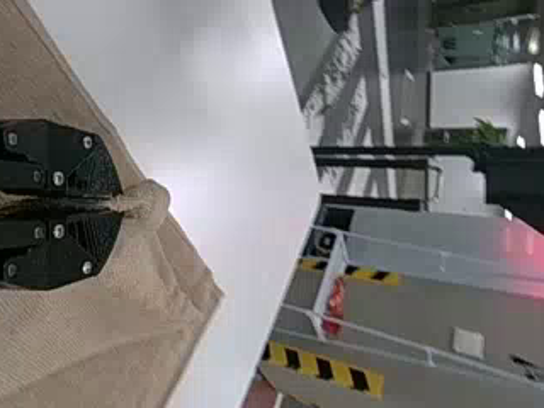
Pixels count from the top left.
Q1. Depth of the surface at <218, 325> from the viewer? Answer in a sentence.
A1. The distance from the camera to the surface at <218, 325> is 45.2 cm.

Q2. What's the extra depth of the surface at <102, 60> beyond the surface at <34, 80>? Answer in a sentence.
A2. Along the optical axis, the surface at <102, 60> lies beyond the surface at <34, 80> by 5.2 cm.

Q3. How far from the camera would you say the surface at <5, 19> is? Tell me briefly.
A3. The surface at <5, 19> sits 20.9 cm from the camera.

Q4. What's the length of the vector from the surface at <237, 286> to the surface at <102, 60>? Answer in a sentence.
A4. distance from the surface at <237, 286> to the surface at <102, 60> is roughly 31.5 cm

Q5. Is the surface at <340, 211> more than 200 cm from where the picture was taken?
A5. yes

